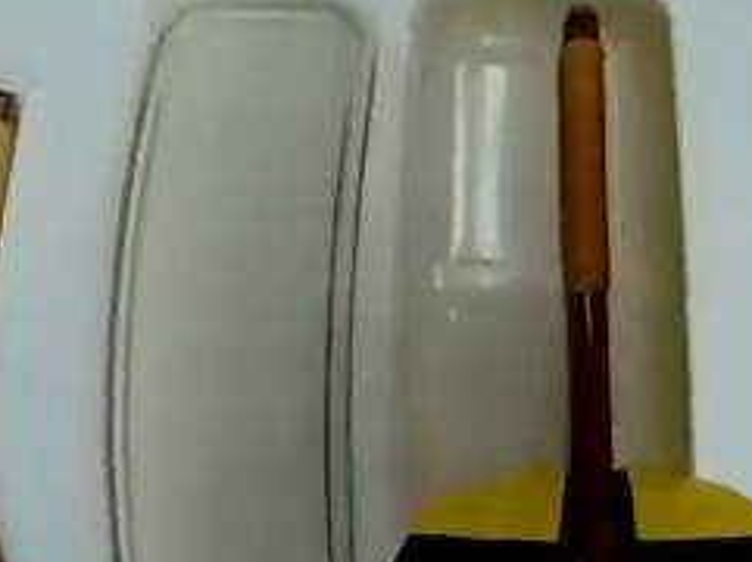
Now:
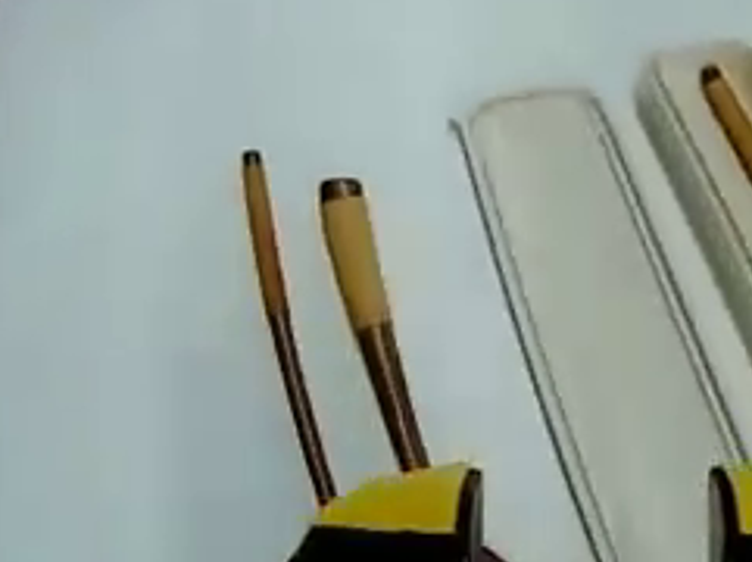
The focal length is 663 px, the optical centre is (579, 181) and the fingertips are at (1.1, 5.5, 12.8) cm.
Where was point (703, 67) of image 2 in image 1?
[573, 9]
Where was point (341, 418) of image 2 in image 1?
out of view
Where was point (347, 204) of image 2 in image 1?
out of view
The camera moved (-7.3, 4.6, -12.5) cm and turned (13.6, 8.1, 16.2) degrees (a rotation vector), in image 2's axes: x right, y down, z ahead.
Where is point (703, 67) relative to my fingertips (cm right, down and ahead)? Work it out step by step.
Same point in image 1: (573, 9)
Lens distortion: small
Without the rotation = (573, 9) rotated by (-13.6, -8.1, -16.2) degrees = (456, 188)
Shift in x = 456 - 703 = -247 px
Pixels from centre = 456 - 579 = -123 px
Depth = (focal length × move right - pixels from centre × move ahead) / shift = (663 × (-7.3) - (-123) × (-12.5)) / (-247) = (-4839.9 - 1537.5) / (-247) = -6377.4 / (-247) = 25.8 cm
Right of the camera ≈ 4.9 cm
Down from the camera ≈ -4.6 cm
Offset = (right, down, depth) - fingertips = (4.9, -4.6, 25.8) - (1.1, 5.5, 12.8) = (3.8, -10.1, 13.0) cm
Is that point where the fingertips would close? no
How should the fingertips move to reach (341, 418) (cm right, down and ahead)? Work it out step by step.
Same point in image 1: out of view, so can't triangulate
Depth by eye ≈ 17.7 cm
Right of the camera ≈ -7.0 cm
Down from the camera ≈ 7.0 cm
Offset = (right, down, depth) - fingertips = (-7.0, 7.0, 17.7) - (1.1, 5.5, 12.8) = (-8.1, 1.5, 4.9) cm
Is that point where the fingertips would close? no
